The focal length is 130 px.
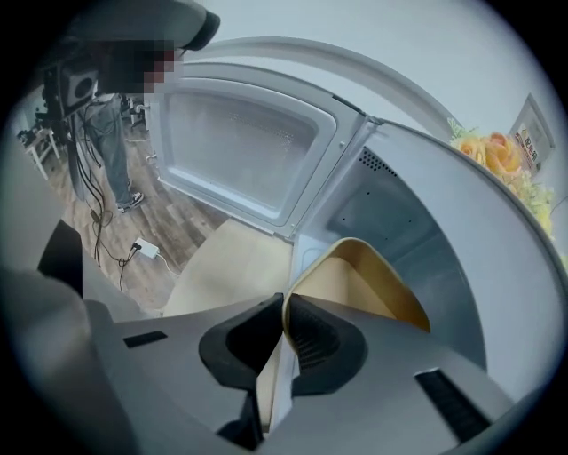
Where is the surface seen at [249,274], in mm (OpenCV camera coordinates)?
(-63, 79, 224)

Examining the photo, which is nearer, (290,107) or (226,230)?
(290,107)

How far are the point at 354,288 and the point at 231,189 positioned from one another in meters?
0.247

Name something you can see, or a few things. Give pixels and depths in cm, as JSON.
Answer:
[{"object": "tan container", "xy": [359, 280], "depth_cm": 14.3}]

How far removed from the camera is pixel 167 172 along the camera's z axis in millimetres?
224

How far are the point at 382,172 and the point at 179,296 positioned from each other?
0.334 metres

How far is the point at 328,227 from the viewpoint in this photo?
235mm

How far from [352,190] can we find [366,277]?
0.115 m

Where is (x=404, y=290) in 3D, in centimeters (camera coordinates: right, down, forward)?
(13.7, 7.1, 11.7)

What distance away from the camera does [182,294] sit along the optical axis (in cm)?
16.4

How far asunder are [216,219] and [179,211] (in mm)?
351

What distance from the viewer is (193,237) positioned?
930 mm

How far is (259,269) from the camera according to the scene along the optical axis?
234mm

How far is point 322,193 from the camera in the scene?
0.185 metres

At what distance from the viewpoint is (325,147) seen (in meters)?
0.140

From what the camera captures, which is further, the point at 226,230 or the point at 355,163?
the point at 226,230

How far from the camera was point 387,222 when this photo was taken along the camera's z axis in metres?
0.218

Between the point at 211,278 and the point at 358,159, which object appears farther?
the point at 211,278
